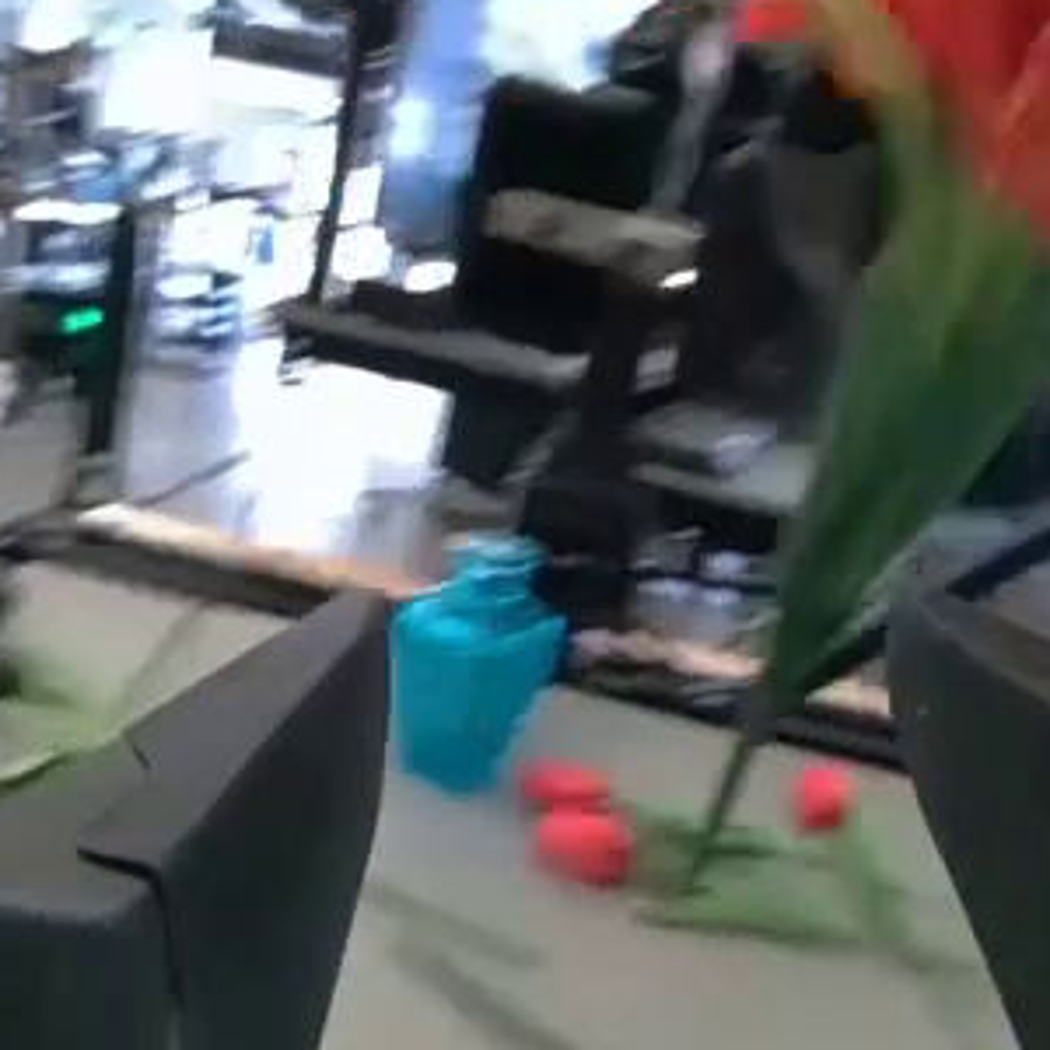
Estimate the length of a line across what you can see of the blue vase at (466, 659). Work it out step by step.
Physical size ≈ 13.2 cm
Endpoints: (409, 767), (528, 545)
Size in the image = √((528 − 409)² + (767 − 545)²) = 252 px
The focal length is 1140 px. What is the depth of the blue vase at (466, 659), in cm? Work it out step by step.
Distance = focal length × physical size / size in the image = 1140 × 13.2 / 252 = 59.7 cm
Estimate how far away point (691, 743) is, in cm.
69.4
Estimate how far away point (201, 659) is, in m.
0.67
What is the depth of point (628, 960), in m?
0.48
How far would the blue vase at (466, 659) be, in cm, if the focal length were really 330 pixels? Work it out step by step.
Distance = focal length × physical size / size in the image = 330 × 13.2 / 252 = 17.3 cm
